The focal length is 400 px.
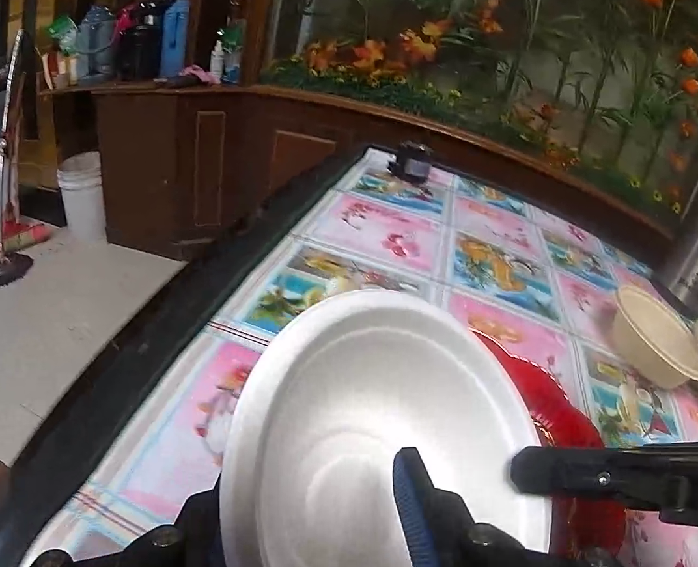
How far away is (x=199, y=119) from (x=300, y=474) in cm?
146.5

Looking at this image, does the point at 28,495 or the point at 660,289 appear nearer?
the point at 28,495

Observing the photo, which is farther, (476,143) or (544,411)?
(476,143)

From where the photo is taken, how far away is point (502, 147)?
125.7cm

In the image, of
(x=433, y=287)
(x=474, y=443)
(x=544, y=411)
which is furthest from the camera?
(x=433, y=287)

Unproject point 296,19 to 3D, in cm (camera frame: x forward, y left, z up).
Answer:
(124.2, 17.2, 99.1)

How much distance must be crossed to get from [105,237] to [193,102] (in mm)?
805

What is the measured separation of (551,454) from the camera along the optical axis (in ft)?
0.407

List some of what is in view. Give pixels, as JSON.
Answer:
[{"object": "beige bowl", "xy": [657, 342]}]

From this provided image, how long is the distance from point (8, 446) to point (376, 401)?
1192 millimetres

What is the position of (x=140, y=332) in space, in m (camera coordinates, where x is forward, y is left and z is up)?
(0.244, 0.141, -0.029)

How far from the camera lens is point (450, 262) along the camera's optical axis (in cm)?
41.7

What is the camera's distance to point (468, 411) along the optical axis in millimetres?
149

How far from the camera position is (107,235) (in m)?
1.591

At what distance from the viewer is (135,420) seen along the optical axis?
190mm

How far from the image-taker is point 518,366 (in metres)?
0.234

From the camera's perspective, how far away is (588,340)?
14.26 inches
